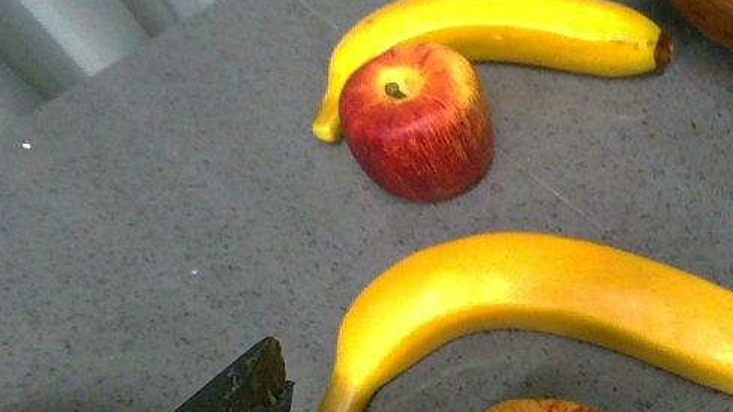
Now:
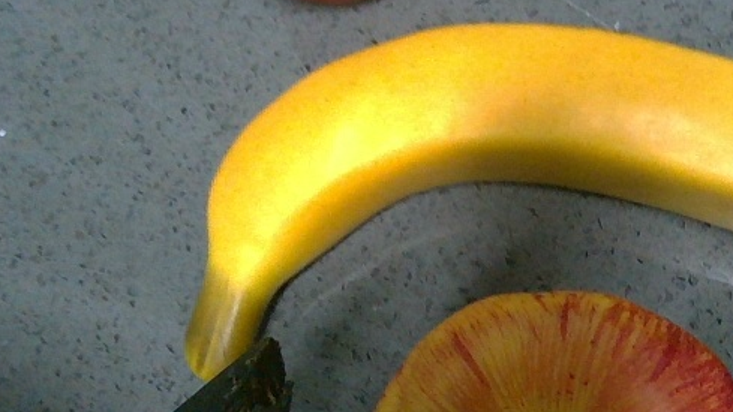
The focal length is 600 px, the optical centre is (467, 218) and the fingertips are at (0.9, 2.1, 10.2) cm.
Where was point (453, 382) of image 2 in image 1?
out of view
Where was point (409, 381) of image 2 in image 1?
out of view
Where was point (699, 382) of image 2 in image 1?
out of view
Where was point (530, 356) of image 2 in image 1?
out of view
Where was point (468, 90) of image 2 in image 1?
[506, 274]
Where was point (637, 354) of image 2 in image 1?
out of view
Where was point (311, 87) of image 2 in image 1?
[409, 264]
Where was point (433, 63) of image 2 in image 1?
[486, 256]
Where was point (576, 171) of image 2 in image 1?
[573, 327]
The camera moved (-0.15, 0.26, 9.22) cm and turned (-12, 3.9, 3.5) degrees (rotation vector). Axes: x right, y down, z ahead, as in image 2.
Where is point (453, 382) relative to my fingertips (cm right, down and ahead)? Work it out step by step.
Same point in image 1: out of view, so can't triangulate
Estimated depth ~ 8.5 cm
Right of the camera = (x - centre x) * depth / focal length = (453 - 467) * 8.5 / 600 = -0.2 cm
Down from the camera = (y - centre y) * depth / focal length = (382 - 218) * 8.5 / 600 = 2.3 cm
Offset = (right, down, depth) - fingertips = (-0.2, 2.3, 8.5) - (0.9, 2.1, 10.2) = (-1.1, 0.2, -1.7) cm
Between the fingers? yes
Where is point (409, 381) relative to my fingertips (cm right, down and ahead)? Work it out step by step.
Same point in image 1: out of view, so can't triangulate
Estimated depth ~ 8.8 cm
Right of the camera = (x - centre x) * depth / focal length = (409 - 467) * 8.8 / 600 = -0.9 cm
Down from the camera = (y - centre y) * depth / focal length = (381 - 218) * 8.8 / 600 = 2.4 cm
Offset = (right, down, depth) - fingertips = (-0.9, 2.4, 8.8) - (0.9, 2.1, 10.2) = (-1.8, 0.3, -1.4) cm
Between the fingers? yes
